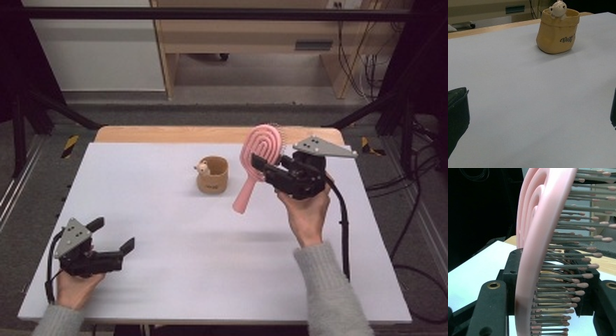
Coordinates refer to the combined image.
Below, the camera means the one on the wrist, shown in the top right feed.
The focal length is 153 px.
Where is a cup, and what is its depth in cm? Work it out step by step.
Location: (558, 31)
Edges: (540, 23), (575, 31)
Size in the image = √((575 - 540)² + (31 - 23)²) = 36 px
Actual size ≈ 7.4 cm
Distance from the camera = focal length · actual size / size in the image = 153 · 7.4 / 36 = 31.5 cm
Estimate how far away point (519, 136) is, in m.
0.176
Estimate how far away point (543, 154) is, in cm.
16.1
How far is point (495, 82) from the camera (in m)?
0.250
